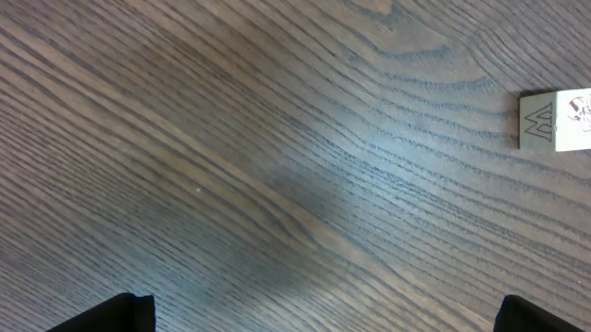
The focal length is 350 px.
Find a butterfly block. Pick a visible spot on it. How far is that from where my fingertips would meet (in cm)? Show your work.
Where the fingertips would meet: pixel (308, 314), depth ≈ 9.5 cm
Butterfly block: pixel (567, 115), depth ≈ 17.5 cm
Ahead = object depth − fingertip depth = 17.5 − 9.5 = 8.0 cm
Right of the fingertips ≈ 13.2 cm
Down from the fingertips ≈ -7.3 cm
Distance = √(ahead² + right² + down²) = √(8.0² + 13.2² + (-7.3)²) = 17.1 cm
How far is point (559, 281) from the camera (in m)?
0.223
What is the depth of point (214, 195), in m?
0.196
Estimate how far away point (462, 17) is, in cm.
19.4
